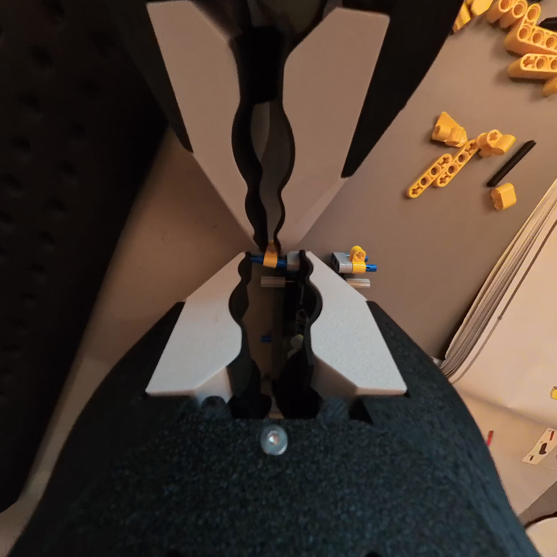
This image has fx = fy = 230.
- What distance is pixel (x=530, y=343) from the camera at?
- 170 millimeters
- what is distance of pixel (x=409, y=223) to the camera
- 161 millimeters
- For the log: distance between pixel (x=531, y=368) and pixel (x=223, y=297)?
- 231 millimeters
- Compared with pixel (x=223, y=297), is pixel (x=18, y=114) closer to the camera?
- no
